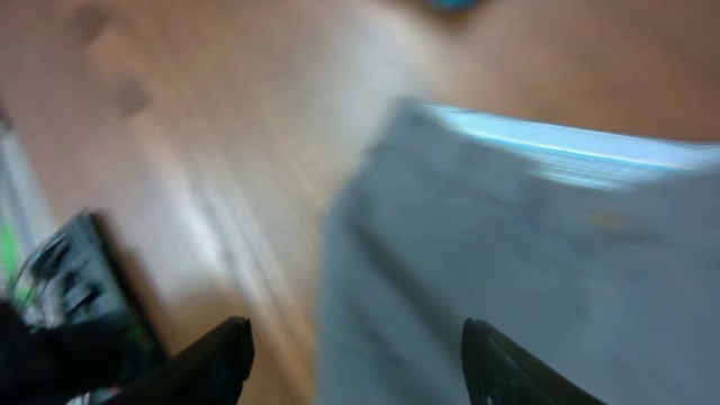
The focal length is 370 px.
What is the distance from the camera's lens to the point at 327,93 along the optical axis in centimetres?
34.5

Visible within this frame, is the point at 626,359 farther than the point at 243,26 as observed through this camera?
No

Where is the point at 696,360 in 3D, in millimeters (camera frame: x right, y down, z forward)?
(232, 109, 248)

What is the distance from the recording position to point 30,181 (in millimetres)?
426

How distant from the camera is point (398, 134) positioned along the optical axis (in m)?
0.322

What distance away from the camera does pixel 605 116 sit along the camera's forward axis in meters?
0.283

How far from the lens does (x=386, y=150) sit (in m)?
0.323

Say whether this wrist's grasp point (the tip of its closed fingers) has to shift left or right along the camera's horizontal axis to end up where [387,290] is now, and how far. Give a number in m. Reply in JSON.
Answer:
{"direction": "right", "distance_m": 0.026}

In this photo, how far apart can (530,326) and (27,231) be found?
0.534 meters

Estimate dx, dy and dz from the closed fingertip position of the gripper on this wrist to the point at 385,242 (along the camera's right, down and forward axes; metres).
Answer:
(0.025, 0.000, 0.217)

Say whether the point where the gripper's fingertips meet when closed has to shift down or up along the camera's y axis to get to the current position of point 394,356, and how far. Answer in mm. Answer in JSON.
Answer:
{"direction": "down", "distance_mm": 92}

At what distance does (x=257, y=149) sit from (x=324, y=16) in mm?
146

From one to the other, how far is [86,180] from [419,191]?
1.210ft

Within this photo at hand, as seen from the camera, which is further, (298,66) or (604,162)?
(298,66)

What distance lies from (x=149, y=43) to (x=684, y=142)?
516 mm

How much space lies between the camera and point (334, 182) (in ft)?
1.084

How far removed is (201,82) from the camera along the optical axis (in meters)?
0.383

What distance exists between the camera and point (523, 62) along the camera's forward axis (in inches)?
11.96

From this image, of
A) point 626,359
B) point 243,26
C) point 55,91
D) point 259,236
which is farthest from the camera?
point 55,91

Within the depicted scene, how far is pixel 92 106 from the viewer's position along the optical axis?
0.418 meters

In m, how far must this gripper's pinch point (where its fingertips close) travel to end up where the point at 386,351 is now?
0.224

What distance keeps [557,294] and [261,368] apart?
0.835ft

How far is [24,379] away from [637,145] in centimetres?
45.3

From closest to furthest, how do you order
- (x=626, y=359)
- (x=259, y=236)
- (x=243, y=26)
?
1. (x=626, y=359)
2. (x=259, y=236)
3. (x=243, y=26)

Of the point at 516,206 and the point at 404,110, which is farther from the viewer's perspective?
the point at 404,110

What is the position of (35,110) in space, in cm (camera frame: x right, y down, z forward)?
(-39.1, -11.0, 44.0)

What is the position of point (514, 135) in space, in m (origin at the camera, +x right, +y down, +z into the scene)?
(0.129, -0.054, 0.297)
